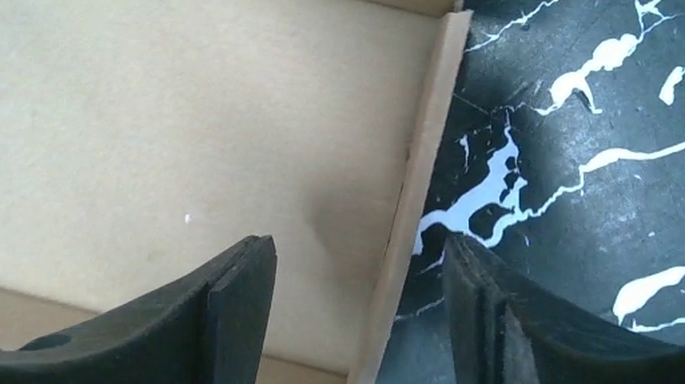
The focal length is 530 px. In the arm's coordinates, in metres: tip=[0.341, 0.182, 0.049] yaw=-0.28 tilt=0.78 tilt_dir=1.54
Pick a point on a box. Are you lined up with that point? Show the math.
Box: at (210, 52)
Going straight down, the gripper lands at: (376, 227)
Offset right in the image ≈ -0.055 m
Offset up in the image ≈ 0.057 m
Image right, in the arm's axes = (cos(yaw), sin(yaw)) = (cos(-0.28), sin(-0.28)) = (0.961, -0.276)
Image up, in the arm's axes = (-sin(yaw), cos(yaw)) = (0.276, 0.961)
Move = offset right × image right + offset up × image up = -0.055 × (0.961, -0.276) + 0.057 × (0.276, 0.961) = (-0.037, 0.070) m
Target = tip + move = (0.341, 0.182) + (-0.037, 0.070) = (0.304, 0.252) m
Length of the move = √((-0.037)² + 0.070²) = 0.079 m
Lined up (within 0.02 m)? 0.079 ≥ 0.02, so no
